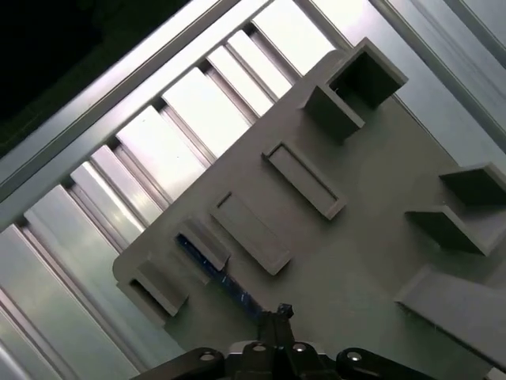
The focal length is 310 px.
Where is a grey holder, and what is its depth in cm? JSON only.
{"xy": [475, 237], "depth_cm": 16.1}
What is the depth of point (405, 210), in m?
0.200
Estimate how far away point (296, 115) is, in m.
0.202
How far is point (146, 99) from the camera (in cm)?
20.7
